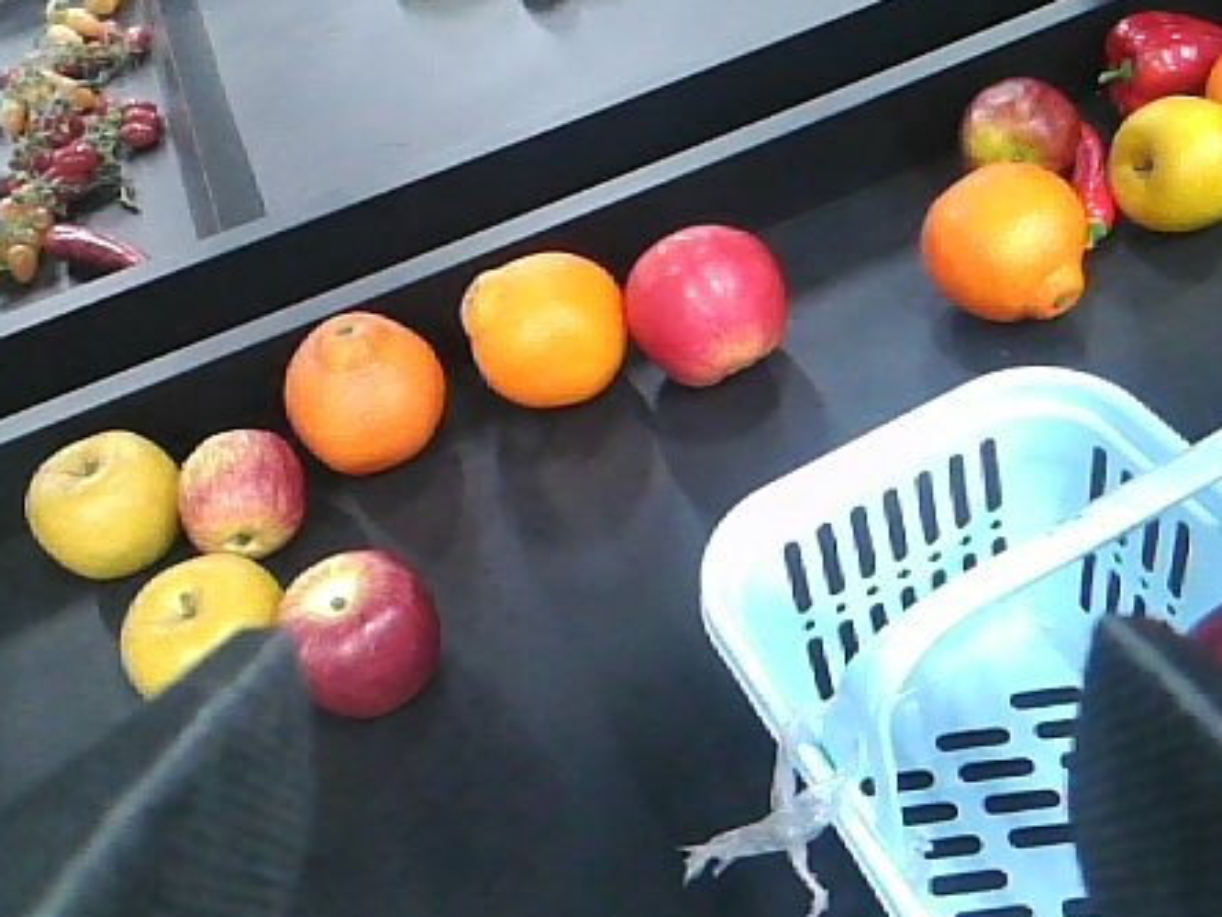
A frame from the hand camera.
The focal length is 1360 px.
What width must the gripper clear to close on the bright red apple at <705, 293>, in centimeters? It measures about 9.2 centimeters.
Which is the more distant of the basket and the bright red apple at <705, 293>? It's the bright red apple.
